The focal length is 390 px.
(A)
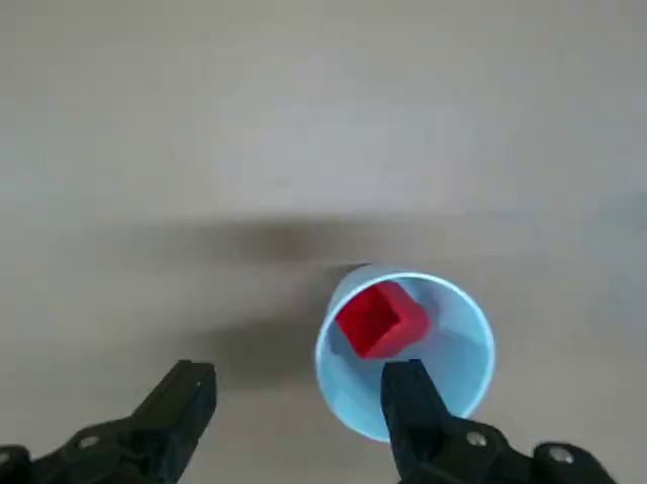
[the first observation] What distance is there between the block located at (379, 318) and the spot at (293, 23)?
17.5 centimetres.

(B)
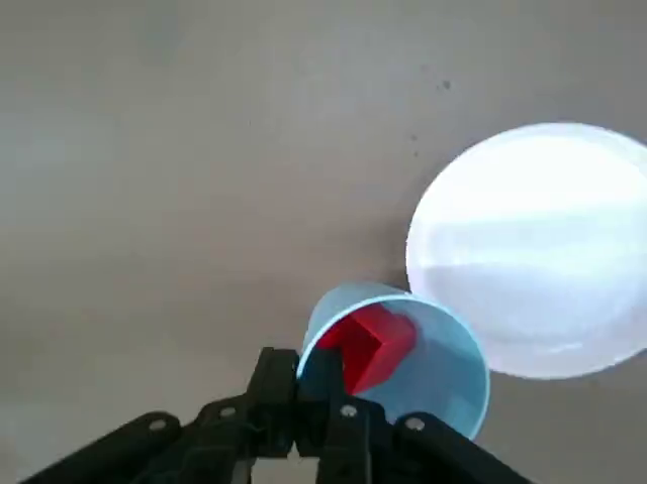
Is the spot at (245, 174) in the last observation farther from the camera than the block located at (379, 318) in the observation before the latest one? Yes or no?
Yes.

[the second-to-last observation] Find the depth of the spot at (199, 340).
24.6 centimetres.

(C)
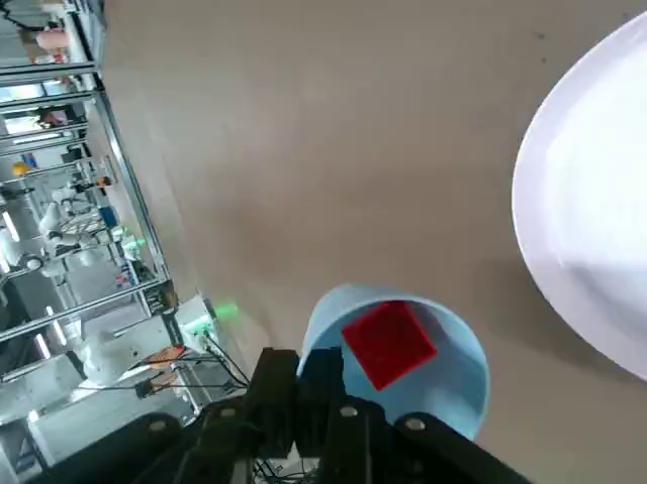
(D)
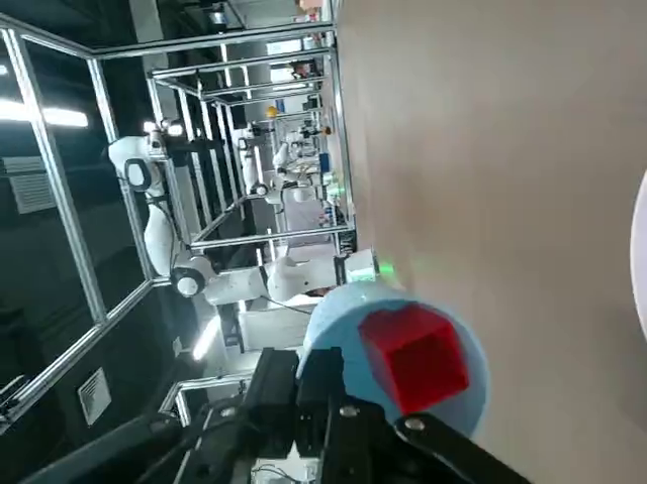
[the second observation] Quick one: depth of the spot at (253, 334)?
37.3 centimetres.

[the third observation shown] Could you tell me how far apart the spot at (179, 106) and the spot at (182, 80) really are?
8.1 centimetres.

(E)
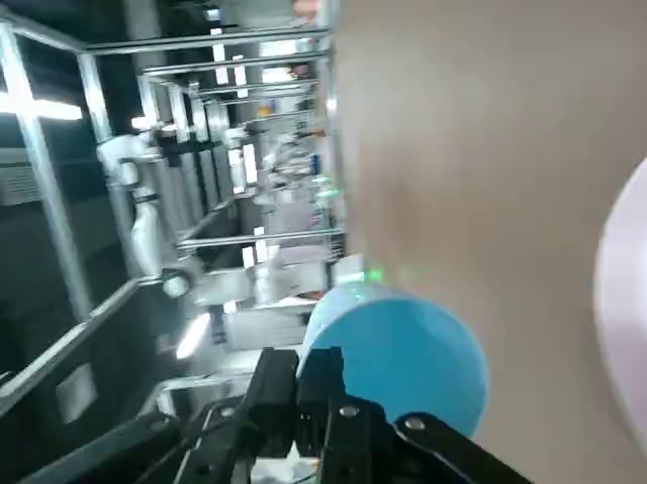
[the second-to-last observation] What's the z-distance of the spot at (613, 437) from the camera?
25.1 centimetres.

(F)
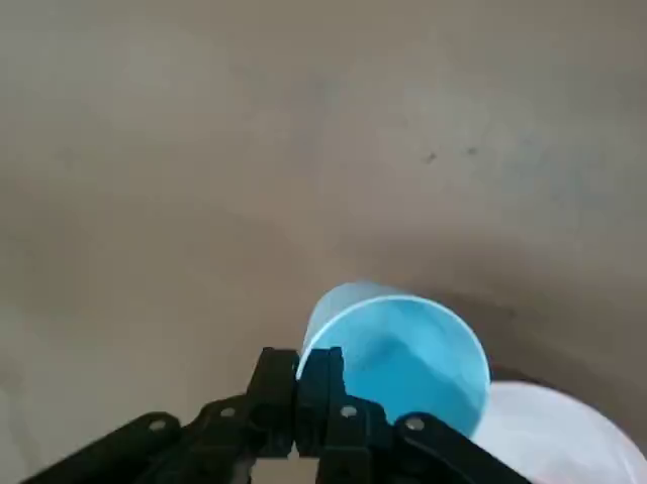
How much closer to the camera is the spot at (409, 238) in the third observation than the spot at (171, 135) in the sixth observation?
8.3 centimetres.

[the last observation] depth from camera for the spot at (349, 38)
34.5 centimetres.

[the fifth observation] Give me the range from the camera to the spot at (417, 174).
61.8 centimetres.

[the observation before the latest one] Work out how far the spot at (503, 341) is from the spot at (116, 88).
573.9 centimetres.

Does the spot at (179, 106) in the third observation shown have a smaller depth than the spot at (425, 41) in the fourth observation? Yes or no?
No.

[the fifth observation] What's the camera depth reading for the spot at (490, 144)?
35.6 centimetres.

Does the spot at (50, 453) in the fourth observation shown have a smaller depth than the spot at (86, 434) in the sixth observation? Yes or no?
No.

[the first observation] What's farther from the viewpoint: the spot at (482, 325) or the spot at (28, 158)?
The spot at (28, 158).

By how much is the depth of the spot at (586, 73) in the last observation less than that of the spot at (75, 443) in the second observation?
20.8 centimetres.

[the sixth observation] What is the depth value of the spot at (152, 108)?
44.1 centimetres.

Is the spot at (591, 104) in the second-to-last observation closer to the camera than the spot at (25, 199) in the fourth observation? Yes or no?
Yes.

